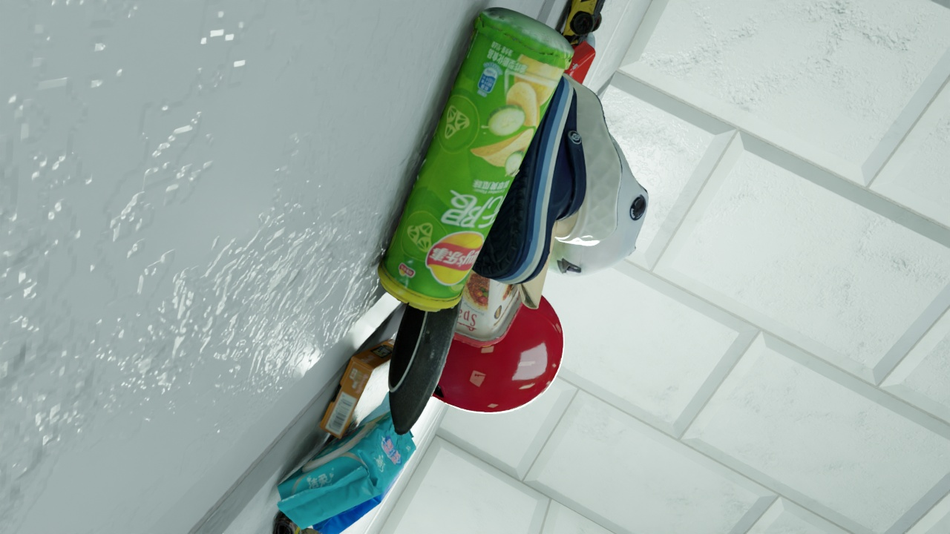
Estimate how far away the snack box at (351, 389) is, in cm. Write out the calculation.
Edges: (388, 339), (331, 435)
Real span across the view: about 11.4 cm
Span in pixels = sqrt((388 - 331)^2 + (435 - 339)^2) = 112 px
Focal length: about 680 px
Distance from the camera = focal length * real span / span in pixels = 680 * 11.4 / 112 = 69.2 cm
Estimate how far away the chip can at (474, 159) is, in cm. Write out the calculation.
Edges: (532, 19), (401, 302)
Real span across the view: about 23.0 cm
Span in pixels = sqrt((532 - 401)^2 + (302 - 19)^2) = 312 px
Distance from the camera = focal length * real span / span in pixels = 680 * 23.0 / 312 = 50.1 cm
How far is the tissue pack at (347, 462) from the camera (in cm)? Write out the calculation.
Edges: (290, 521), (409, 432)
Real span across the view: about 14.0 cm
Span in pixels = sqrt((409 - 290)^2 + (521 - 432)^2) = 149 px
Distance from the camera = focal length * real span / span in pixels = 680 * 14.0 / 149 = 63.9 cm
